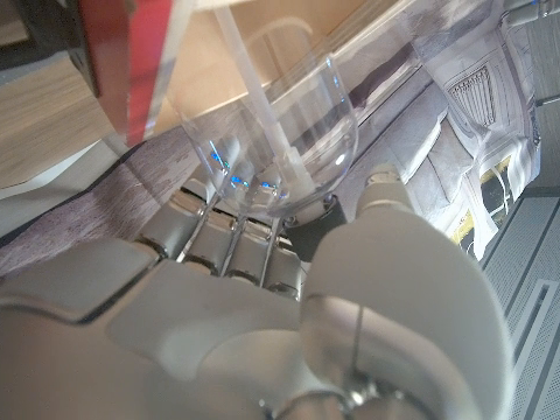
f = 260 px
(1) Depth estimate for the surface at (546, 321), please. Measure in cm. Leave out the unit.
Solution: 124.3
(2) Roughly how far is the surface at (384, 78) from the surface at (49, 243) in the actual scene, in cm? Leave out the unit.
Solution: 72.4
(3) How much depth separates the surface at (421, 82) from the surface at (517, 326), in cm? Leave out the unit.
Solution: 58.1
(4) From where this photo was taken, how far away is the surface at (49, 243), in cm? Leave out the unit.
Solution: 34.6
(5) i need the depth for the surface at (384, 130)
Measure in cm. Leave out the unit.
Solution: 61.3
